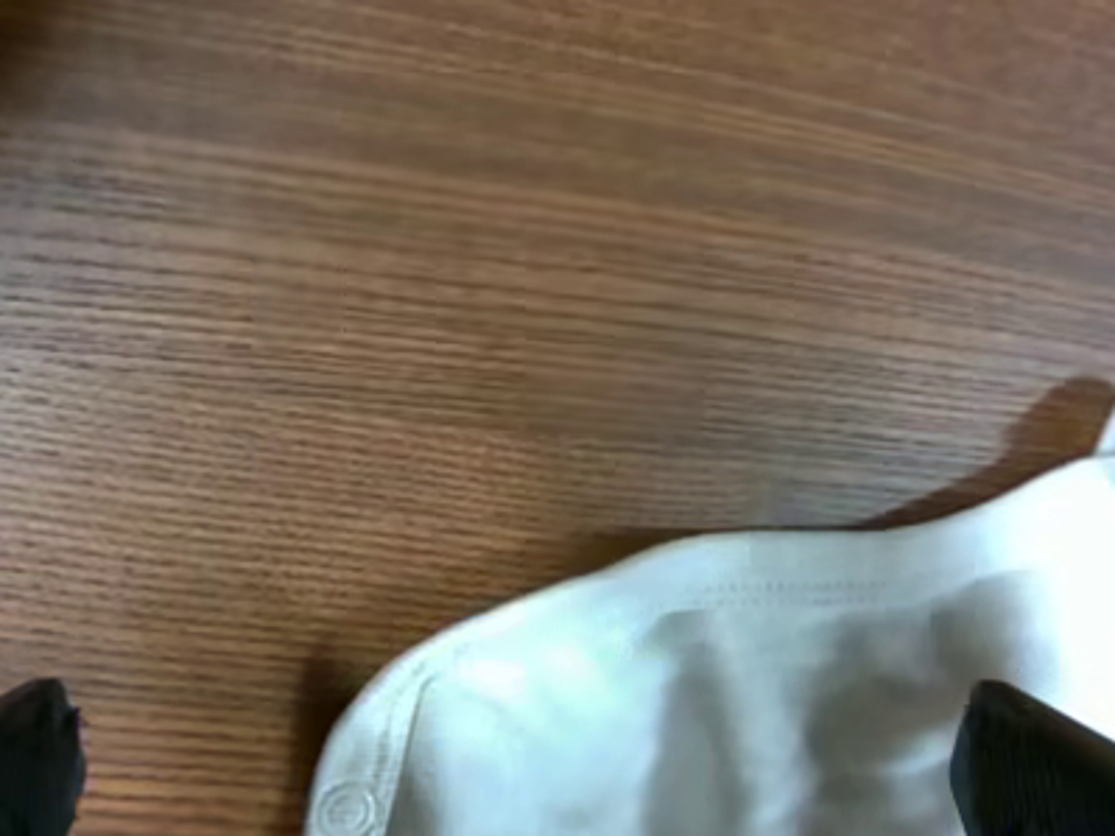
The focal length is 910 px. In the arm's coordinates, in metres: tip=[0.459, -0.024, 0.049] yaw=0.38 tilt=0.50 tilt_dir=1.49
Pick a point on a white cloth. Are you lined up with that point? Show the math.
White cloth: pixel (663, 739)
Spot straight below the gripper: (434, 599)
Gap right in the image ≈ 0.042 m
Gap up in the image ≈ -0.027 m
Image right, in the arm's axes = (cos(yaw), sin(yaw)) = (cos(0.38), sin(0.38)) = (0.929, 0.371)
Image up, in the arm's axes = (-sin(yaw), cos(yaw)) = (-0.371, 0.929)
Move = gap right × image right + gap up × image up = 0.042 × (0.929, 0.371) + (-0.027) × (-0.371, 0.929) = (0.049, -0.010) m
New position = tip + move = (0.459, -0.024) + (0.049, -0.010) = (0.508, -0.034) m
Distance to move = √(0.049² + (-0.010)²) = 0.050 m
Lined up (within 0.02 m)? 0.050 ≥ 0.02, so no
